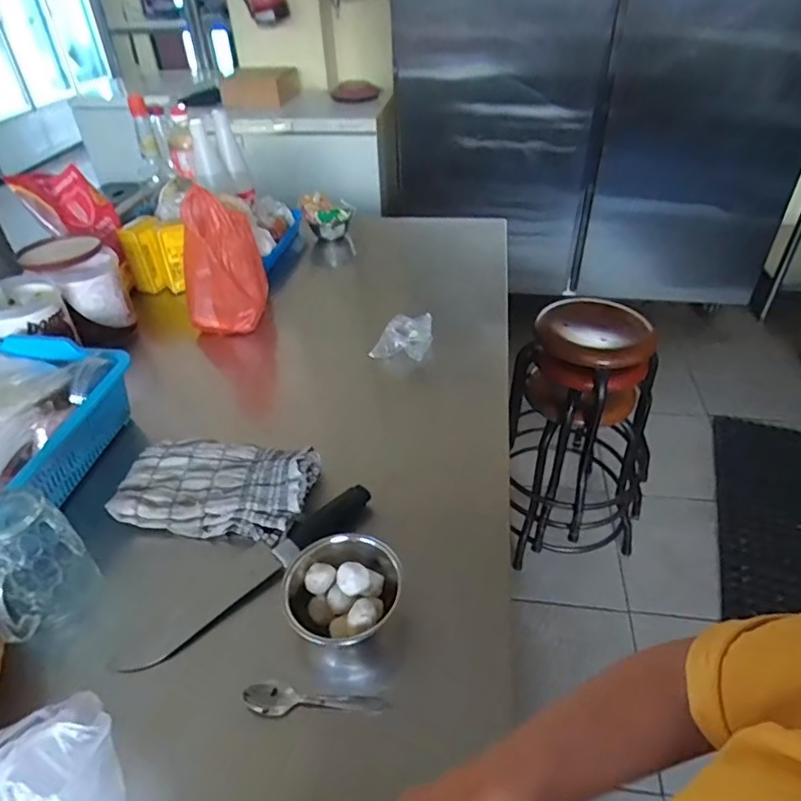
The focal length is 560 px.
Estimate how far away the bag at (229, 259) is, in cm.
94.8
